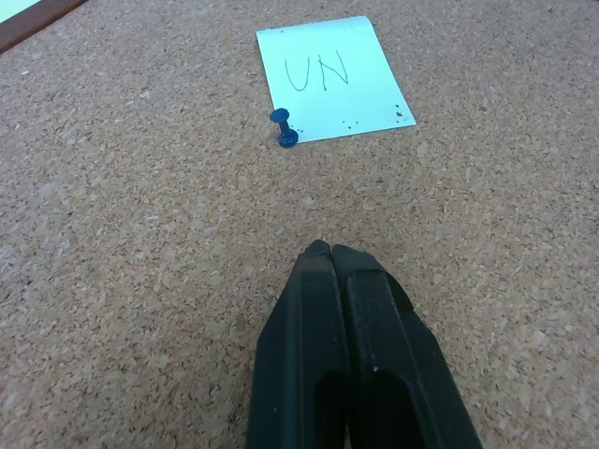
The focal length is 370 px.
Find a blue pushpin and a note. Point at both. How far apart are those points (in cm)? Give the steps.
Blue pushpin: at (287, 137), depth ≈ 13.1 cm
Note: at (329, 75), depth ≈ 15.4 cm
Offset in the image plane ≈ 3.6 cm
Depth offset = 15.4 - 13.1 = 2.3 cm
Straight-line distance = √(offset in the image plane² + depth offset²) = √(3.6² + 2.3²) = 4.3 cm
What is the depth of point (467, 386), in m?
0.09
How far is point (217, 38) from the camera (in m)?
0.17
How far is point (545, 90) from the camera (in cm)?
14.9
